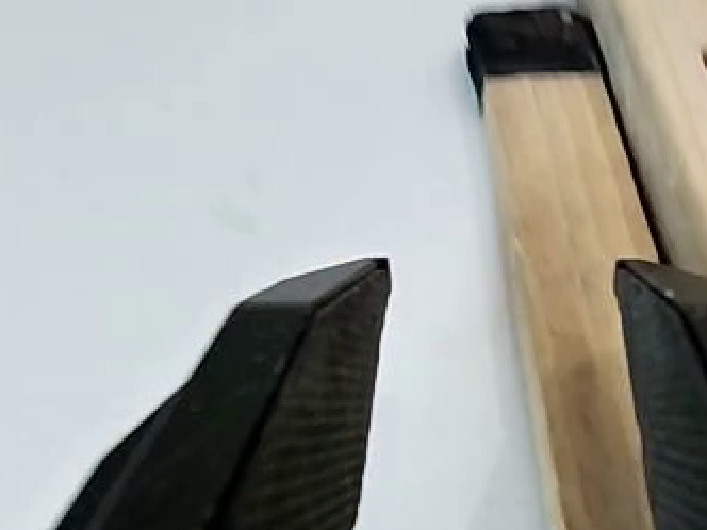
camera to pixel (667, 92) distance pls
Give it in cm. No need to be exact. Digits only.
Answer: 12
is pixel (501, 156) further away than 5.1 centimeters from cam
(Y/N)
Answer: Y
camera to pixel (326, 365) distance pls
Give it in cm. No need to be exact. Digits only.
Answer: 8
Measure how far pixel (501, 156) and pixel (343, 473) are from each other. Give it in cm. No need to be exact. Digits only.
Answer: 7
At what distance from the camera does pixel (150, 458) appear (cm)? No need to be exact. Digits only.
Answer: 6
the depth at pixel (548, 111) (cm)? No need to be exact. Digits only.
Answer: 13
